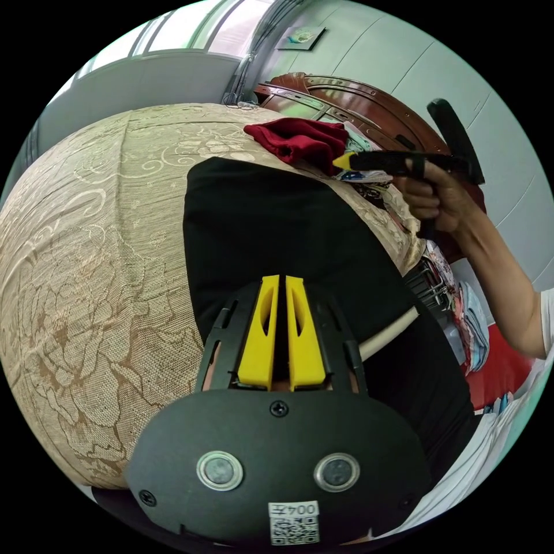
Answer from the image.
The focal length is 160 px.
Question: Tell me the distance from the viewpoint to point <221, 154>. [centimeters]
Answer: 34.8 centimeters

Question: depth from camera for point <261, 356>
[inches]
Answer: 2.7 inches

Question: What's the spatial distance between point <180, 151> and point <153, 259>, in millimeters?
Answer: 362 millimeters

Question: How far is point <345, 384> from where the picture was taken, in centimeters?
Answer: 5.8 centimeters

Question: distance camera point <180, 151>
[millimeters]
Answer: 296 millimeters

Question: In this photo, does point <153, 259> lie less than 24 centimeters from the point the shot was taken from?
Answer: Yes

